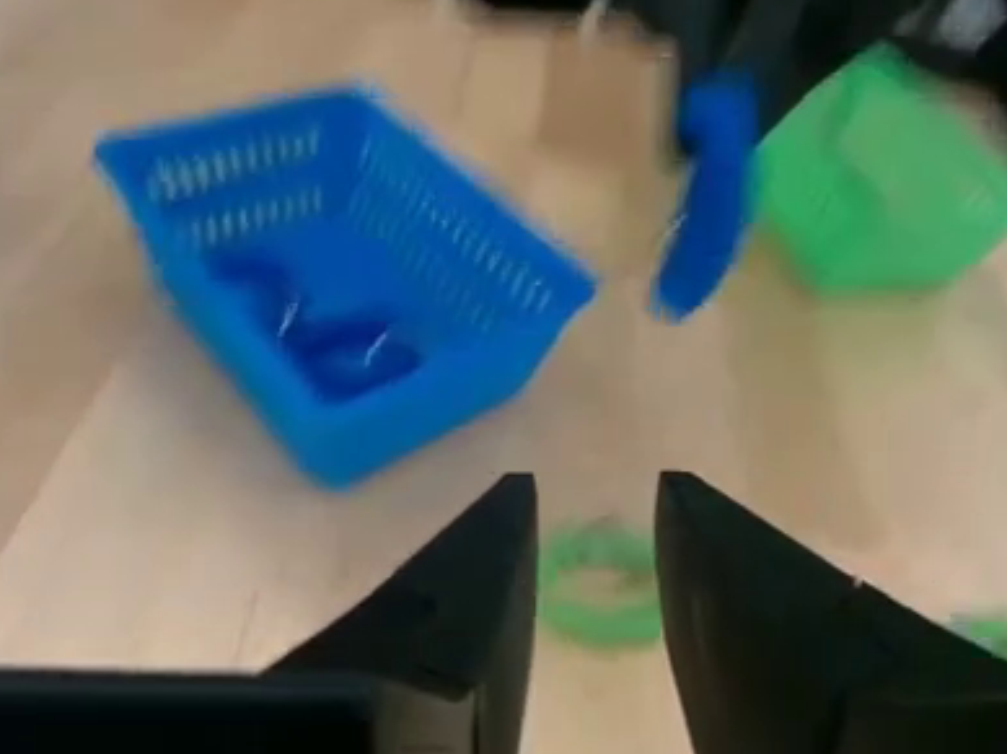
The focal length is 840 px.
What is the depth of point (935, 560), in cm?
31.4
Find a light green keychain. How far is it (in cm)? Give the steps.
Position in the image: (601, 589)
Edge pixels: (600, 519), (600, 649)
Size in the image = 649 - 519 = 130 px
True size ≈ 4.5 cm
Depth = focal length · true size / size in the image = 840 · 4.5 / 130 = 29.1 cm
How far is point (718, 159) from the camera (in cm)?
18.9
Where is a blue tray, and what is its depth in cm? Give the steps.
Position in the image: (324, 338)
Edge pixels: (236, 112), (477, 414)
Size in the image = √((477 - 236)² + (414 - 112)²) = 386 px
True size ≈ 15.6 cm
Depth = focal length · true size / size in the image = 840 · 15.6 / 386 = 33.9 cm
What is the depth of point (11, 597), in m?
0.244
